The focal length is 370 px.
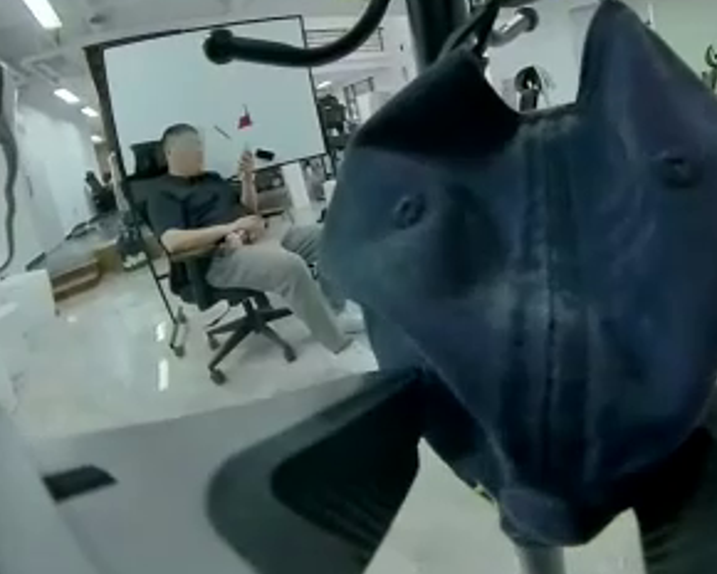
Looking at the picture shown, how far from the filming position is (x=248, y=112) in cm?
220.6

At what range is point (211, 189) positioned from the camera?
6.505 ft

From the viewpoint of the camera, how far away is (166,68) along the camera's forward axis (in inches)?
78.76

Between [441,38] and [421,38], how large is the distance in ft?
0.037

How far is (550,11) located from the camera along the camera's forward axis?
3.027 meters

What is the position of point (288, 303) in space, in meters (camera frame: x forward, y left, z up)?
(1.621, 0.284, -0.067)

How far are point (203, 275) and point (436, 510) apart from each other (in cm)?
132.6

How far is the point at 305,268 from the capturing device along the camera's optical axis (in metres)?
1.579

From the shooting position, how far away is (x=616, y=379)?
0.068 m

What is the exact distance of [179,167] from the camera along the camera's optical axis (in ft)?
6.264

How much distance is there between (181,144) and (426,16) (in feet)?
6.687

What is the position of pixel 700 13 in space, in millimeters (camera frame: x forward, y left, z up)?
(2403, -3970, 3282)

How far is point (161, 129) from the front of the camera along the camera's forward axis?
2105 mm

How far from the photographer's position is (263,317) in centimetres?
208.5

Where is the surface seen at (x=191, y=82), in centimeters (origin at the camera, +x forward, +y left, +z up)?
(206.4, 105.2, 110.6)
